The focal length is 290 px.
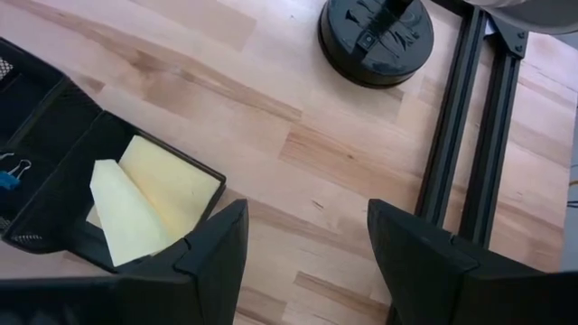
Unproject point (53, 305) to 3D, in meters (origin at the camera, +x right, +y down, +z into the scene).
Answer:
(-0.027, 0.017, 0.034)

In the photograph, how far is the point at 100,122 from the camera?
212 mm

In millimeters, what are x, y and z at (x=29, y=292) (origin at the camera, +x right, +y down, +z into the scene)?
(-30, 15, 33)

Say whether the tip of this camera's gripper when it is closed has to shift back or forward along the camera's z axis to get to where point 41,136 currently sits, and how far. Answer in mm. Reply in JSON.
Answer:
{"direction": "forward", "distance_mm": 58}

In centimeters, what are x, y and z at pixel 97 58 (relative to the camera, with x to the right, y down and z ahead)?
(-17.6, -9.5, 27.0)

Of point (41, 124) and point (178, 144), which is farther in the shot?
point (178, 144)

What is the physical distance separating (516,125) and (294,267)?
0.318 m

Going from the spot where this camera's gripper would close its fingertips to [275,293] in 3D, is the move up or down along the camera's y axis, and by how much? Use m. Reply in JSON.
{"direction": "down", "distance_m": 0.098}

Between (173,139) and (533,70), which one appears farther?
(533,70)

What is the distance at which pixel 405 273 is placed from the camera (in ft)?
0.264

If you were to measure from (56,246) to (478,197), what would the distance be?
38.5 cm

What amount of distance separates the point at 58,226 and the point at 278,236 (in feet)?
0.566

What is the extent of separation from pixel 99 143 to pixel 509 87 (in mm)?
430

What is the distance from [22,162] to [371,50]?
32.7 cm

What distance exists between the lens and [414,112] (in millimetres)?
329

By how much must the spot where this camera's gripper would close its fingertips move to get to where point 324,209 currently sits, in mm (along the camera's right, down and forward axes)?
(26, 28, 175)

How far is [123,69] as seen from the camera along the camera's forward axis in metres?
0.272

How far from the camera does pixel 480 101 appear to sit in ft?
1.148

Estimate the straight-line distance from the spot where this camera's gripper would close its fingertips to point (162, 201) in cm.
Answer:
16.2

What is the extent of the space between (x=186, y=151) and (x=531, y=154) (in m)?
0.395

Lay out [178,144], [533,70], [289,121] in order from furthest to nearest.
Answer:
[533,70] > [289,121] > [178,144]

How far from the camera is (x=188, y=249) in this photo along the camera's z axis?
0.219ft

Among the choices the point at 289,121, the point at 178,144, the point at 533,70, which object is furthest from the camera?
the point at 533,70

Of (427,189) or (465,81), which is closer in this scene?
(427,189)

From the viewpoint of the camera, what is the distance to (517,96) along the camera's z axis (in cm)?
36.5

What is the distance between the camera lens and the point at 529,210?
0.333m

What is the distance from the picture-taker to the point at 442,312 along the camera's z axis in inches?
2.61
